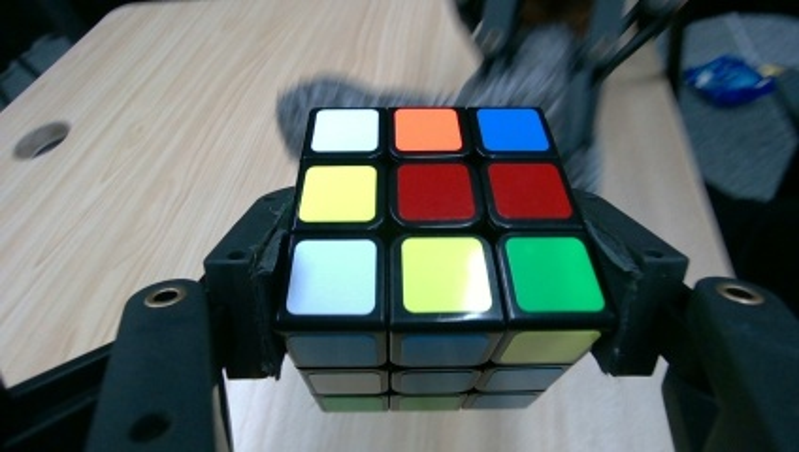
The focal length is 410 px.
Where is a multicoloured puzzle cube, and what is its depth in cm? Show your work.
Pixel: (445, 309)
Endpoints: (289, 258), (592, 258)
Span in pixels = 592 − 289 = 303 px
Actual span ≈ 5.9 cm
Distance from the camera = focal length × actual span ÷ span in pixels = 410 × 5.9 ÷ 303 = 8.0 cm
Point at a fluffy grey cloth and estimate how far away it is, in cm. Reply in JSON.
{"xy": [528, 81], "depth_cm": 13.4}
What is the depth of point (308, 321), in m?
0.072
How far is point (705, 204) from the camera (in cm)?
22.9
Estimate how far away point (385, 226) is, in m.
0.083
